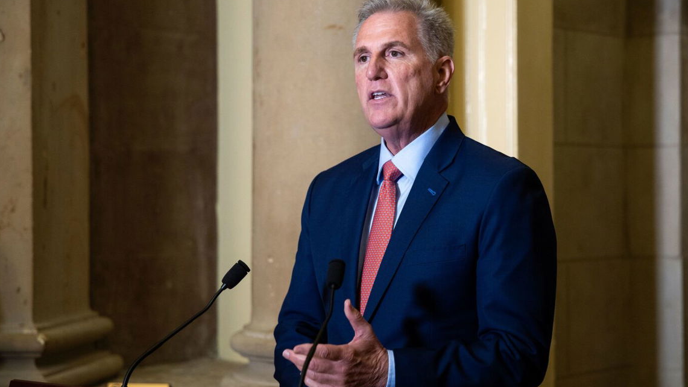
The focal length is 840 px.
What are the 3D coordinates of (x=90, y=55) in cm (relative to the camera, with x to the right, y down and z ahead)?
(-120, -66, 399)

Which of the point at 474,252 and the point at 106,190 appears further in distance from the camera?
the point at 106,190

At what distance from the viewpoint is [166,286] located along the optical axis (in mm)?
4182

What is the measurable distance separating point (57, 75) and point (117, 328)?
4.24 feet

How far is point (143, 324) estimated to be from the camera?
13.5 ft

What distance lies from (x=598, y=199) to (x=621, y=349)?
2.50ft

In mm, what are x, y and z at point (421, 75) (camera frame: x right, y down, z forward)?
(197, -303, 2145)

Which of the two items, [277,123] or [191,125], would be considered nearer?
[277,123]

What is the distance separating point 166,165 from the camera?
420cm

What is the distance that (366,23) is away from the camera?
7.20 ft

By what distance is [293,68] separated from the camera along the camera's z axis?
3311 millimetres

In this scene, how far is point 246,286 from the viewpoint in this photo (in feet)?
13.8

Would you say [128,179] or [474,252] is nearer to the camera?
[474,252]

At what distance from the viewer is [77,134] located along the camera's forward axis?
3519mm

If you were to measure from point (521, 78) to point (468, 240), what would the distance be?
5.51ft

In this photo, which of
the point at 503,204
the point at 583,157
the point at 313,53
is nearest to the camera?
the point at 503,204

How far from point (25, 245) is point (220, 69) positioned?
58.9 inches

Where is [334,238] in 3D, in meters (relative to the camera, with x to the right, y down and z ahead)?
(-0.02, 0.12, 2.18)

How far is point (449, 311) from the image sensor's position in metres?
1.96

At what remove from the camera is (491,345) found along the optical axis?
6.05 feet

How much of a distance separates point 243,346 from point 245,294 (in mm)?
804

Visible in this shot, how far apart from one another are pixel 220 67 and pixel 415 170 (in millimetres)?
2397

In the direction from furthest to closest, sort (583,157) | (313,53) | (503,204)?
(583,157), (313,53), (503,204)
